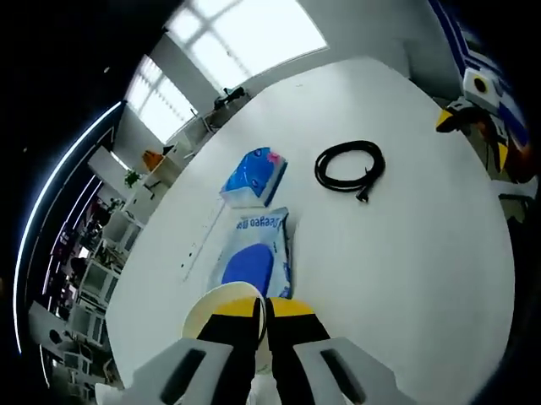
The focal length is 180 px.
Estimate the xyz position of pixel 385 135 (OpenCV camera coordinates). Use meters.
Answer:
(0.250, -0.166, 0.291)

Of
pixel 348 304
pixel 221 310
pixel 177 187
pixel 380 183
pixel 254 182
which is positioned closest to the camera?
pixel 221 310

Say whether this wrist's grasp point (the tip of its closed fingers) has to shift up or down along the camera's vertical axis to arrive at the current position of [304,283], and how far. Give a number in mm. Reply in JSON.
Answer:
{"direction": "down", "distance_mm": 39}

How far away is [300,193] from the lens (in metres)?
0.323

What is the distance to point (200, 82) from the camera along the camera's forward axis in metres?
2.334

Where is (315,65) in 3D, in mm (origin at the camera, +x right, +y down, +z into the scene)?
(585, -1806, 1559)

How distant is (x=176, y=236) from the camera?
0.495m

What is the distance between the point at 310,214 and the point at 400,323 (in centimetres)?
20.8

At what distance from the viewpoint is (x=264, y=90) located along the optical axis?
152.5 cm

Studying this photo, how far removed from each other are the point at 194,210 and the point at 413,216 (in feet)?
1.783

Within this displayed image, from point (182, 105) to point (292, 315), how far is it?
4.103 m

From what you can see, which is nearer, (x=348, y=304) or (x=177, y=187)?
(x=348, y=304)

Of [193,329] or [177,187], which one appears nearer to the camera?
[193,329]

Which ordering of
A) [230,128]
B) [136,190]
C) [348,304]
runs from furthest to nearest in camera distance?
[136,190] → [230,128] → [348,304]

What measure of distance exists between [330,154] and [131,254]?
941 millimetres

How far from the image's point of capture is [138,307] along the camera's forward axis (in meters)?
0.390

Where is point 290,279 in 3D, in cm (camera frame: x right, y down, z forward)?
(3.1, 8.9, 22.9)

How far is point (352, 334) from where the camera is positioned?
0.476ft

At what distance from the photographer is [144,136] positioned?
388.3cm

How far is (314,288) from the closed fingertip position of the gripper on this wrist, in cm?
11.0

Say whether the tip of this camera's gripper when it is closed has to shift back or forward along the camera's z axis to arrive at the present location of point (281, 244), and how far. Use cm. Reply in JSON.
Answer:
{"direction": "forward", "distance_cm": 12.6}

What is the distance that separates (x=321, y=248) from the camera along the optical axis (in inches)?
9.25

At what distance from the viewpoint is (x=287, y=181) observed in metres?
0.365

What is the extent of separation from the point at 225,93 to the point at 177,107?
158.8 cm

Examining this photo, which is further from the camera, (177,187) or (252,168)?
(177,187)

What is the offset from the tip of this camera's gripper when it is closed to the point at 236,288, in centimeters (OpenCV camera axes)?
(-2.2, 0.8, 0.6)

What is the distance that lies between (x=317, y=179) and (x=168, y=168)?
3.503 meters
